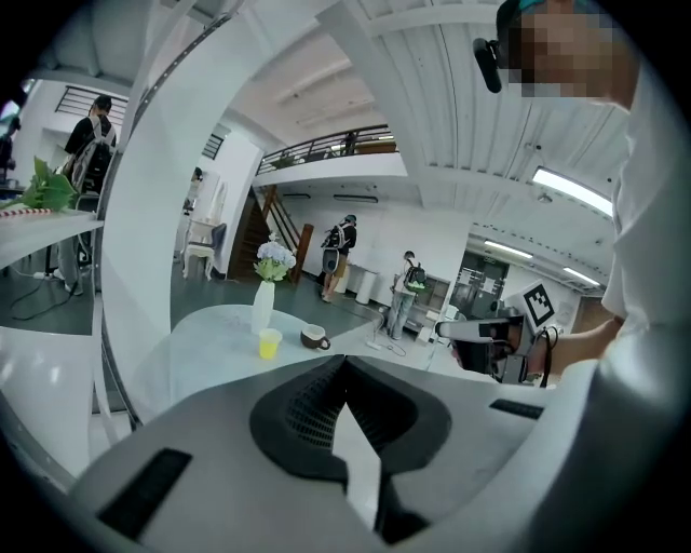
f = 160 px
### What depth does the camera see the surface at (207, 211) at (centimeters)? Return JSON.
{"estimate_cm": 270}

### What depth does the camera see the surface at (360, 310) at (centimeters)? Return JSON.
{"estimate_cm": 295}

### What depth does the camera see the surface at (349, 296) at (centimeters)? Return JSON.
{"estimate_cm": 373}

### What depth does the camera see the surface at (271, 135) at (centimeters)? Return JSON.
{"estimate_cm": 421}

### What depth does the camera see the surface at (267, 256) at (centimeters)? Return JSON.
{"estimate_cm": 53}

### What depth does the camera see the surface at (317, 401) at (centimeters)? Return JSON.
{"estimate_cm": 7}

